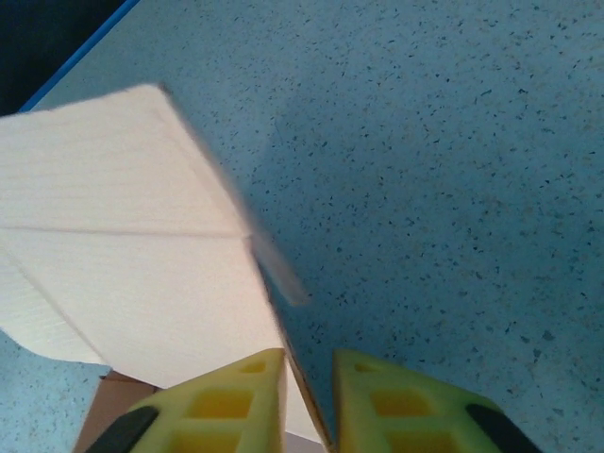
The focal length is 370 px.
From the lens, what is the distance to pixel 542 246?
172 millimetres

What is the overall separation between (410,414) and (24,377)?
357 millimetres

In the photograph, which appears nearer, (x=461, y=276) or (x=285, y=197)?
(x=461, y=276)

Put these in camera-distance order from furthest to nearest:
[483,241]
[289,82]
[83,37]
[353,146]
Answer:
[83,37]
[289,82]
[353,146]
[483,241]

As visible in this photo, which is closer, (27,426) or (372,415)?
(372,415)

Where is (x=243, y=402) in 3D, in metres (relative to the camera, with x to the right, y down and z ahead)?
(-0.012, 0.033, 0.071)

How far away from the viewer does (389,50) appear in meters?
0.263

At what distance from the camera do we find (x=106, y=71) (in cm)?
46.7

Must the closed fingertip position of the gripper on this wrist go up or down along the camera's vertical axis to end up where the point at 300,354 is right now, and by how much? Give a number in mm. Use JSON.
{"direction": "down", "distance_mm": 35}

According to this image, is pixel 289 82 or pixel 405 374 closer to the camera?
pixel 405 374

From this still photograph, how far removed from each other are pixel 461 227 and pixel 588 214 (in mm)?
55

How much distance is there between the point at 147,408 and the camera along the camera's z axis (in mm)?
63

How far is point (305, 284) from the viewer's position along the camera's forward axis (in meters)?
0.221

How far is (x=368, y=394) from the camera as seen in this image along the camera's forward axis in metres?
0.068

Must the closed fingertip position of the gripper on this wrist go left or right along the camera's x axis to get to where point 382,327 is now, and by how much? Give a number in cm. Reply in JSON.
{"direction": "right", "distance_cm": 4.0}

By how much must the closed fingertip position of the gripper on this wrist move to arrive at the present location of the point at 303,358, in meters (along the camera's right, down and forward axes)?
(-0.001, 0.036, 0.111)

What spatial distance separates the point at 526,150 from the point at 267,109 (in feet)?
0.619

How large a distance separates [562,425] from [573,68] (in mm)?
179

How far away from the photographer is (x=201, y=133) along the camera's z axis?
32.5 cm

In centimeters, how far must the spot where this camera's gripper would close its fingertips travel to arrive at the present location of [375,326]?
10.8

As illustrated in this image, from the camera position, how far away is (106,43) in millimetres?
503

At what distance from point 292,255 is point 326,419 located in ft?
0.312

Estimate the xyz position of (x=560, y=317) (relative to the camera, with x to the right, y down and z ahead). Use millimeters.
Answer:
(112, 38, 159)

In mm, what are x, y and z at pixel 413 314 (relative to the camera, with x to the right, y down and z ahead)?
(56, 43, 187)

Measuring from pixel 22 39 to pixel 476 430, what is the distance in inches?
28.03

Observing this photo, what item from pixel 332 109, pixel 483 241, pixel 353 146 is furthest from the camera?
pixel 332 109

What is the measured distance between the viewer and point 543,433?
147 millimetres
